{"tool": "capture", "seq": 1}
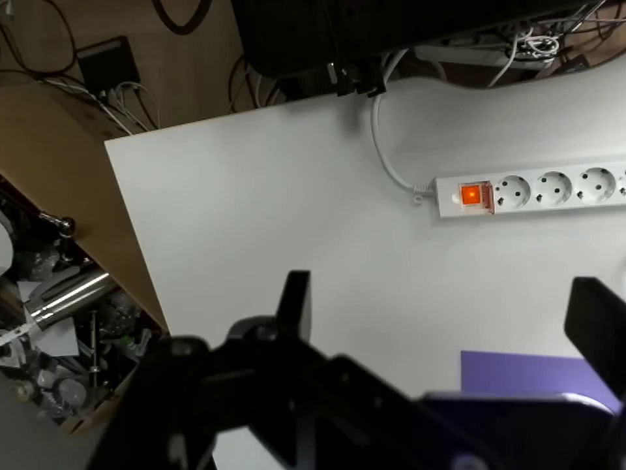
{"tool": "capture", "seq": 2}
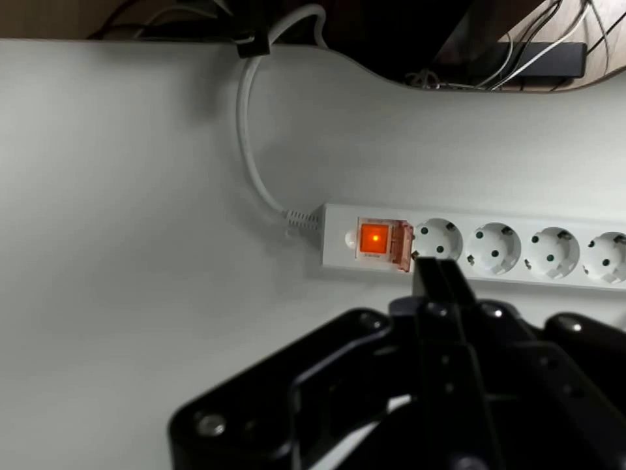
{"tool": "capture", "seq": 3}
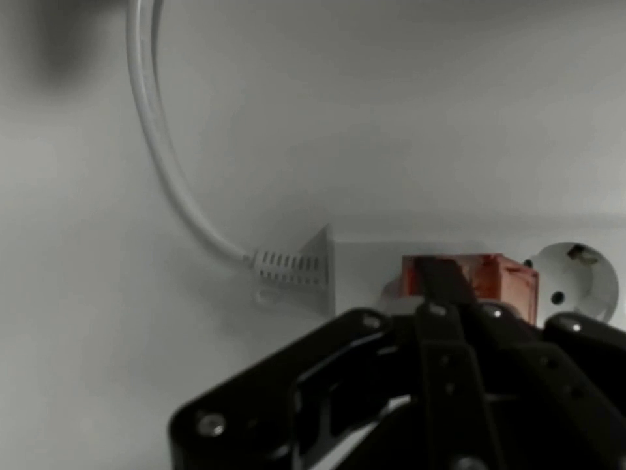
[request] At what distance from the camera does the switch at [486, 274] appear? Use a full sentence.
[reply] As far as I can tell, the switch at [486, 274] is 16.2 cm from the camera.
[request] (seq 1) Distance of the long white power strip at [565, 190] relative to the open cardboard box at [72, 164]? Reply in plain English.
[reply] Straight-line distance, the open cardboard box at [72, 164] to the long white power strip at [565, 190]: 141.7 cm.
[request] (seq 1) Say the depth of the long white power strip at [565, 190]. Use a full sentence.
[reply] The long white power strip at [565, 190] has a depth from the camera of 51.5 cm.
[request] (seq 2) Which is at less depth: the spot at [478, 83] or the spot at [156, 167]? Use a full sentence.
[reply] Of the spot at [478, 83] and the spot at [156, 167], the shallower in depth is the spot at [156, 167].
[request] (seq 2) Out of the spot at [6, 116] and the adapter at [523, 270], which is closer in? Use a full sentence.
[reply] From the camera's viewpoint, the closer of the spot at [6, 116] and the adapter at [523, 270] is the adapter at [523, 270].
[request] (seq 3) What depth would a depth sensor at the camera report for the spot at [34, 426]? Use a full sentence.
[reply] The spot at [34, 426] has a depth from the camera of 22.9 cm.
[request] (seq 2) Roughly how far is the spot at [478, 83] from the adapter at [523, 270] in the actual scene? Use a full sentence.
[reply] From the spot at [478, 83] to the adapter at [523, 270] it is 79.9 cm.
